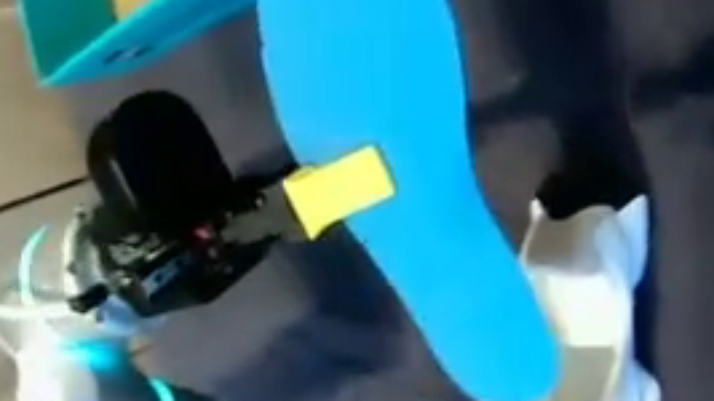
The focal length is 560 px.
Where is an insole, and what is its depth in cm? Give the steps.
Position in the image: (399, 148)
Edge pixels: (287, 186), (466, 129)
Apparent size = √((466 − 287)² + (186 − 129)²) = 188 px
Real size ≈ 7.5 cm
Depth = focal length × real size / apparent size = 560 × 7.5 / 188 = 22.3 cm
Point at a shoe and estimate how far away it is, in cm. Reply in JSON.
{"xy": [600, 298], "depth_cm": 33.1}
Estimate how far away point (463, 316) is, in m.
0.243
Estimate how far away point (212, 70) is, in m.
0.625
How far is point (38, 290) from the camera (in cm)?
34.8
